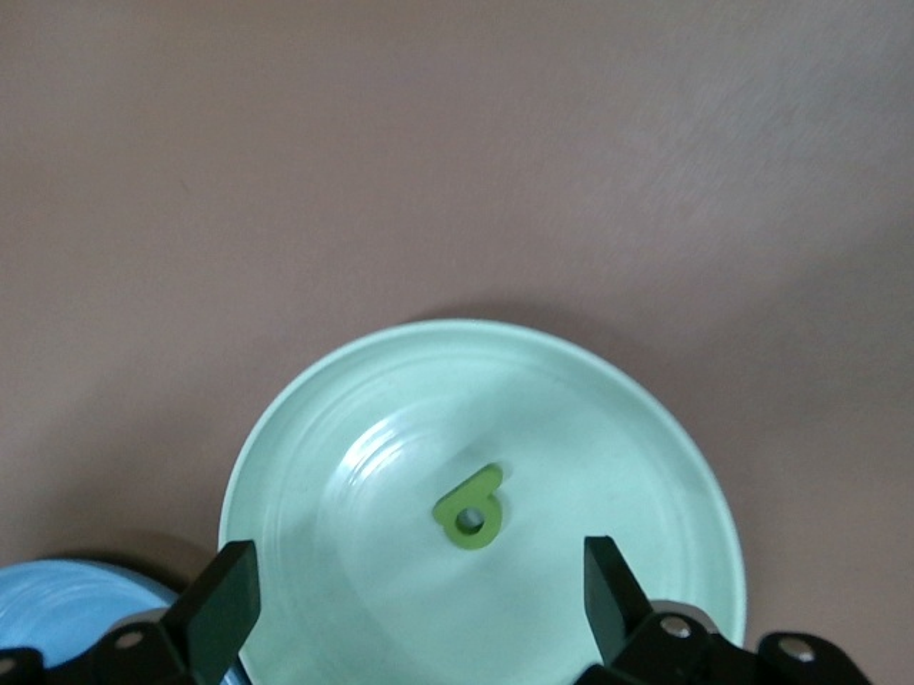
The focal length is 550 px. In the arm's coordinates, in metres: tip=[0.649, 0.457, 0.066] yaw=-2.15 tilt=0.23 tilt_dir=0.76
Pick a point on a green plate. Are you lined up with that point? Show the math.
Green plate: at (420, 488)
Going straight down, the gripper lands at: (462, 487)
Gap right in the picture ≈ -0.019 m
Gap up in the picture ≈ -0.003 m
Picture right, in the arm's axes = (cos(yaw), sin(yaw)) = (cos(-2.15), sin(-2.15)) = (-0.547, -0.837)
Picture up, in the arm's axes = (-sin(yaw), cos(yaw)) = (0.837, -0.547)
Move = gap right · picture right + gap up · picture up = -0.019 · (-0.547, -0.837) + (-0.003) · (0.837, -0.547) = (0.008, 0.018) m
Goal = tip + move = (0.649, 0.457) + (0.008, 0.018) = (0.657, 0.475) m
Distance to move = √(0.008² + 0.018²) = 0.01970 m
Lined up (within 0.02 m)? 0.01970 < 0.02, so yes
